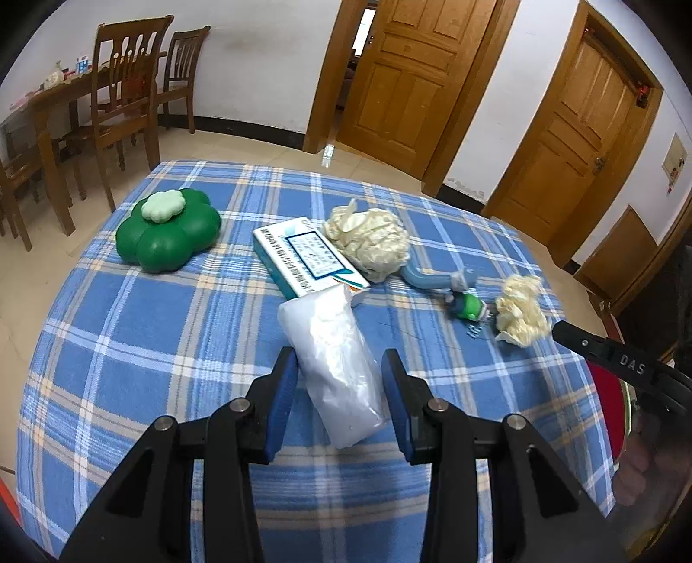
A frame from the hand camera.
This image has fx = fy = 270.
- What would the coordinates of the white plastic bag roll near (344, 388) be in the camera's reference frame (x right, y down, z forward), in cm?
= (0.1, 3.9, 9.7)
